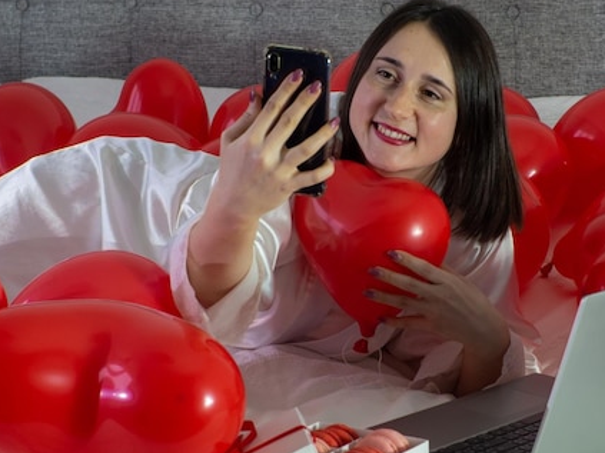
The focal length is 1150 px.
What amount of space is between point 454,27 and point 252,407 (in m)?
0.65

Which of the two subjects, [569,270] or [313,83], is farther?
[569,270]

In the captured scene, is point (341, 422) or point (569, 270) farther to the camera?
point (569, 270)

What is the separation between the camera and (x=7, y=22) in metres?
2.88

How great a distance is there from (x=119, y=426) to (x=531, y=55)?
189cm

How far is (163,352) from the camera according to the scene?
1.04 metres

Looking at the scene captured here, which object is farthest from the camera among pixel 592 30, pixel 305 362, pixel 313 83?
pixel 592 30

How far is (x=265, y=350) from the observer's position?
1630 millimetres

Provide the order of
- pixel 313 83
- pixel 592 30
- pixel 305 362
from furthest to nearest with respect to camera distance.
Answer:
pixel 592 30 > pixel 305 362 > pixel 313 83

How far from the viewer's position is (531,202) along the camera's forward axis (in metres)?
1.81

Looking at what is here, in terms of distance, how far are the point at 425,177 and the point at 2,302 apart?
720 mm

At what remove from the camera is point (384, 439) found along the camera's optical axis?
3.63 feet

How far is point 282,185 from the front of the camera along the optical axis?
1.25 meters

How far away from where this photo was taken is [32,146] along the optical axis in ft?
6.98

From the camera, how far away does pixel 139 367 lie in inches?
40.2

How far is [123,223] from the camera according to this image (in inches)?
67.3

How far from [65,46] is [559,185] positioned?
1.40 m

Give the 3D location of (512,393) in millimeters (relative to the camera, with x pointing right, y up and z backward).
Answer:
(265, -211, -1437)

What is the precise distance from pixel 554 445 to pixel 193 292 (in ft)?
1.64

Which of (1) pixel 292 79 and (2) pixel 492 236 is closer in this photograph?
(1) pixel 292 79

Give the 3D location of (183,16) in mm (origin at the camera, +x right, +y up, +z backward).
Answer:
(-286, 507, -2800)

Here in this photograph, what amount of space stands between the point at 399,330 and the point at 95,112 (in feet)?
3.76

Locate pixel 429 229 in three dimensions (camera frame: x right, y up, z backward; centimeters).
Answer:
(16, 0, -146)
